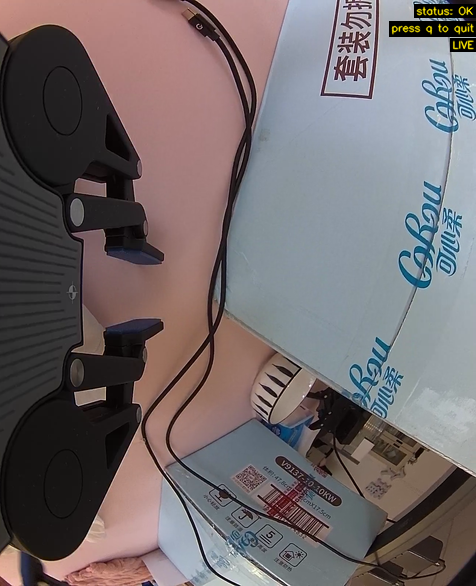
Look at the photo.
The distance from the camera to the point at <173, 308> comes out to 19.7 cm.
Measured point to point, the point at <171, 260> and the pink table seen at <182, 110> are 9.8 cm apart.
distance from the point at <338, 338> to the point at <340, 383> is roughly 2.7 cm
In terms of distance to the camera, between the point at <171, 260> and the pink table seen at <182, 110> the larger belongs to the point at <171, 260>.
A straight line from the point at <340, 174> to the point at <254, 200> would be 6.4 cm long.
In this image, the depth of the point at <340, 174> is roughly 13.5 cm.
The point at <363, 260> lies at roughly 13.0 cm from the camera.
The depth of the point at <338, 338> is 14.3 cm.
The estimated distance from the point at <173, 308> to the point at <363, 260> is 13.2 cm.
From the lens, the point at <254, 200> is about 18.0 cm away.
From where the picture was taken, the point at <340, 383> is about 14.1 cm away.
